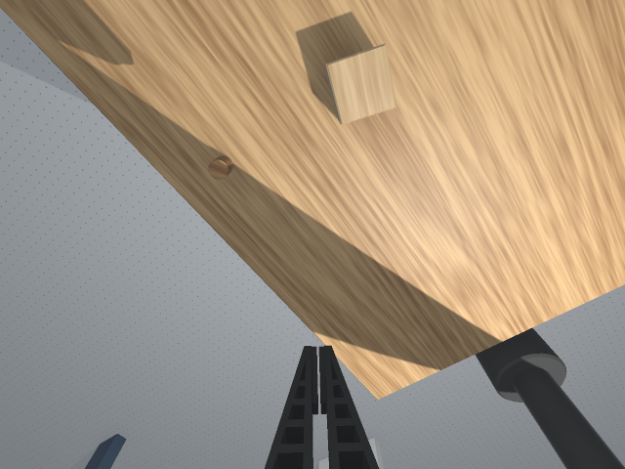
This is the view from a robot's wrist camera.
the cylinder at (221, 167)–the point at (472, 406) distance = 205.5 cm
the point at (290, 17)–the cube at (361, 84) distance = 8.9 cm
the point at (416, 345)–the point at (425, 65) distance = 32.7 cm
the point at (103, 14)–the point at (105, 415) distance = 227.3 cm
